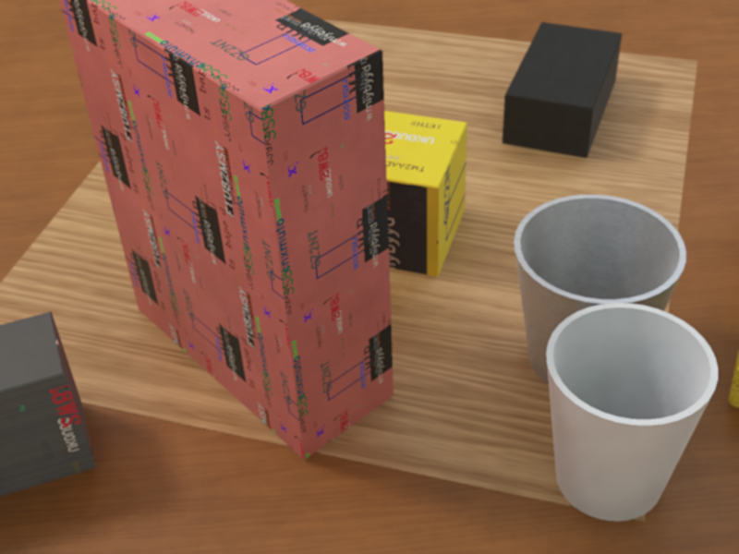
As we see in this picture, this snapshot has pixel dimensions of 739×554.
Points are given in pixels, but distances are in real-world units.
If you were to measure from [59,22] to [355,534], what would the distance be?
58.0cm

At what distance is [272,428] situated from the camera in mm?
541

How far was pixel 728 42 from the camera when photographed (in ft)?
2.703

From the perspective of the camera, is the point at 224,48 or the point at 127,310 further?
the point at 127,310

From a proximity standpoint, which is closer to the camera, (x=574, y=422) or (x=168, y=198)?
(x=574, y=422)

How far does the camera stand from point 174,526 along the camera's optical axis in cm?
50.3

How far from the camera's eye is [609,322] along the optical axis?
489 millimetres

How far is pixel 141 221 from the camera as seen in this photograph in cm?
54.1

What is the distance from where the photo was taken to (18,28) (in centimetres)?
88.4

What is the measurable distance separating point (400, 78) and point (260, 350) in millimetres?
360

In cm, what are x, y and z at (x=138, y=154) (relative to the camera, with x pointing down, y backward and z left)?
(-5.9, -50.1, 11.1)

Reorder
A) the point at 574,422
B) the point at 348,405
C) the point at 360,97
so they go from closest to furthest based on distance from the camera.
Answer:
1. the point at 360,97
2. the point at 574,422
3. the point at 348,405

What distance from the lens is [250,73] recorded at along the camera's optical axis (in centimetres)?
40.8

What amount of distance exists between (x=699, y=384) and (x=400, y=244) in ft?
0.698

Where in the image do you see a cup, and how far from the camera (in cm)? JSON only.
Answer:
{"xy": [591, 262], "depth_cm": 57.2}

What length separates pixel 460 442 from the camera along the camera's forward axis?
0.534 m

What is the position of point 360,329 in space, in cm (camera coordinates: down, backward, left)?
(2.5, -50.6, 0.4)

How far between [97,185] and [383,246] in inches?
11.85
